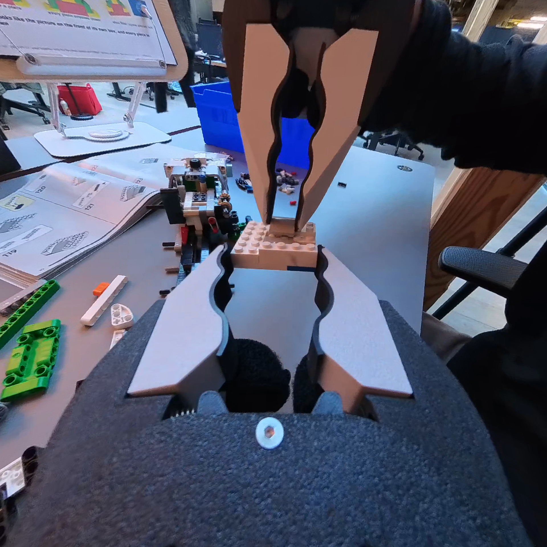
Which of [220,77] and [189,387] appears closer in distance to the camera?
[189,387]

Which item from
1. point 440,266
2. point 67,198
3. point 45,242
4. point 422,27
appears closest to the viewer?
point 422,27

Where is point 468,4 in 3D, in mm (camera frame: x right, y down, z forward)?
(3766, -5196, 4432)

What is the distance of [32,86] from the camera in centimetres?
294.2

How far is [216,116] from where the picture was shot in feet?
1.54

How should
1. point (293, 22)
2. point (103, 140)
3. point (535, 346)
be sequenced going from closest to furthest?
1. point (293, 22)
2. point (535, 346)
3. point (103, 140)

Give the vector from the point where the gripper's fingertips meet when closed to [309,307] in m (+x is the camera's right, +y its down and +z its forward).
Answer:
(0.035, 0.048, 0.072)

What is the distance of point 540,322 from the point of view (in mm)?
241

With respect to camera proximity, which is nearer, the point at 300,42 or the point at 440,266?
the point at 300,42

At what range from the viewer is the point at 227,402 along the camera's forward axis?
0.09 metres

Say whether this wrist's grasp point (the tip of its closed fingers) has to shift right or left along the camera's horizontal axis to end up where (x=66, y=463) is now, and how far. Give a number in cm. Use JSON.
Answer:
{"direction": "left", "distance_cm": 4.4}

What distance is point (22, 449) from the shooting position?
13.4 cm

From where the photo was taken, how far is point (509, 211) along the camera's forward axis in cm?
64.7

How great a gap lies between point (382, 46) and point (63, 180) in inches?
15.80

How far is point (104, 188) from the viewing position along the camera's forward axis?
1.019 feet

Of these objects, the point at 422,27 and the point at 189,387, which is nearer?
the point at 189,387

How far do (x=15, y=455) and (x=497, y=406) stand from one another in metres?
0.37

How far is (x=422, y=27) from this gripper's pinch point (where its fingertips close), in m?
0.22

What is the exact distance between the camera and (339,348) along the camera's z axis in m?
0.07

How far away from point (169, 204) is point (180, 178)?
0.206 feet

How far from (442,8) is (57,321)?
39.5cm

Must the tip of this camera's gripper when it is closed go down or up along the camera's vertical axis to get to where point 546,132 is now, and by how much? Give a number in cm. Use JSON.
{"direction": "up", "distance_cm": 12.9}

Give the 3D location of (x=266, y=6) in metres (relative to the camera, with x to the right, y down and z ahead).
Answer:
(-0.003, -0.134, 0.116)

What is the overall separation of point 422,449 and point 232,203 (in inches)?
13.70

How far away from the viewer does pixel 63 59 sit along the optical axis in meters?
0.33

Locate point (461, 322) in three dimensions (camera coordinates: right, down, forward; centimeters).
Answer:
(94.6, 24.5, 115.2)

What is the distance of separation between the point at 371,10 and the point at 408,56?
123mm
